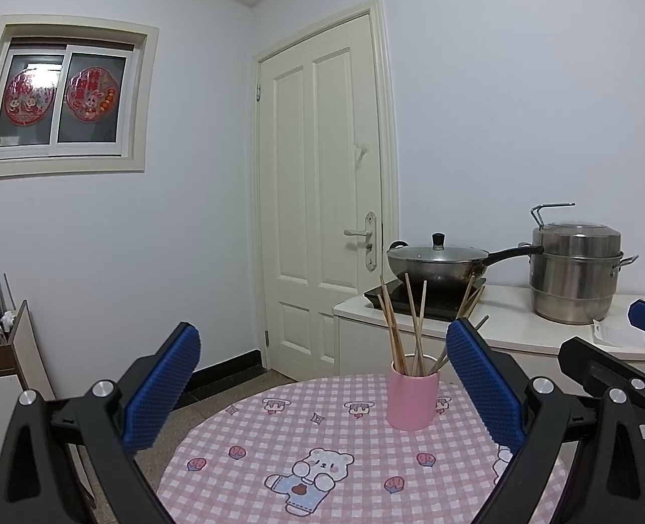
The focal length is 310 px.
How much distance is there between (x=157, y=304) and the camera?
149.4 cm

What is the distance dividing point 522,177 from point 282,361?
1.657 metres

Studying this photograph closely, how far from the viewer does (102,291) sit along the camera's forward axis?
1258 millimetres

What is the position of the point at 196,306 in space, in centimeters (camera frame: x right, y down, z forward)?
(-72.4, 26.5, 167.2)

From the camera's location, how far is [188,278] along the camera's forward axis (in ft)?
5.337

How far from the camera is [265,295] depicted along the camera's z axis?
1.899 meters

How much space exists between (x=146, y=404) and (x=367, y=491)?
372 mm

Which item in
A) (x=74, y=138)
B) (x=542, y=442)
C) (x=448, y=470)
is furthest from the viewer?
(x=74, y=138)

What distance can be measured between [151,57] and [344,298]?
167.5cm

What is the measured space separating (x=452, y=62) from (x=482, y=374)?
126.9 centimetres

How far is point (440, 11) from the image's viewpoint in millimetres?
912

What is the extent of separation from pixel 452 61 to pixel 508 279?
86.4 centimetres

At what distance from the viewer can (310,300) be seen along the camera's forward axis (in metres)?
1.648

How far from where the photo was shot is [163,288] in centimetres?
151.7

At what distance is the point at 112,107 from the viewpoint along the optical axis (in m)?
1.220

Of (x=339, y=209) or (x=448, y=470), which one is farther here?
(x=339, y=209)

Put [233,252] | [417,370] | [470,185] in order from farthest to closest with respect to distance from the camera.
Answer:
1. [233,252]
2. [470,185]
3. [417,370]

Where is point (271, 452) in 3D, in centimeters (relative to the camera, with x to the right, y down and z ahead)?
(-7.5, 28.8, 39.9)

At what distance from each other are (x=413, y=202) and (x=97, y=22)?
6.118 ft

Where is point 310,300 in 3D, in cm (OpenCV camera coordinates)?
(-6.1, 20.4, 164.8)

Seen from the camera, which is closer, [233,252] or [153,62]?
[153,62]

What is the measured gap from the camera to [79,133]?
3.649 ft

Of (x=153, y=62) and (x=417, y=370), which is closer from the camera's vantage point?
(x=417, y=370)
